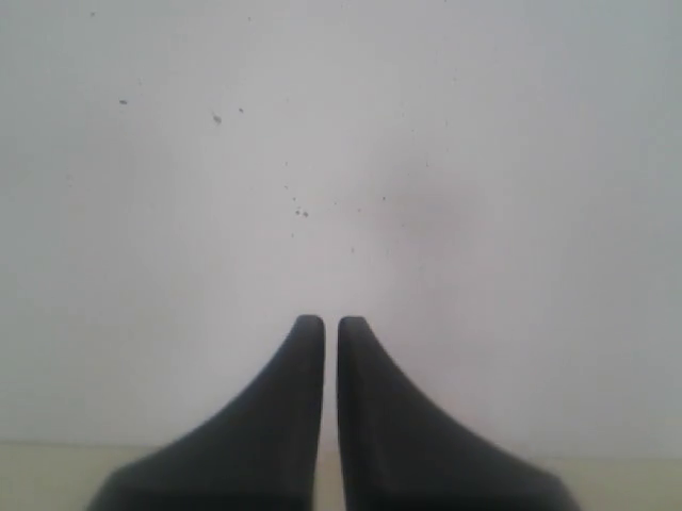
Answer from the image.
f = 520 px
Operator: Range to the spot at pixel <106, 242> in centimeters? No need to be exact. Answer in a sentence.
Robot: It's roughly 55 centimetres from the lens.
Operator: Range to the spot at pixel <373, 23> in centimeters? No need to be exact. Answer in a sentence.
Robot: It's roughly 52 centimetres from the lens.
Operator: Range to the spot at pixel <162, 211> in centimeters? No need to be exact. Answer in a sentence.
Robot: It's roughly 55 centimetres from the lens.
Operator: Range to the spot at pixel <243, 215> in centimeters? No need to be exact. Answer in a sentence.
Robot: It's roughly 57 centimetres from the lens.
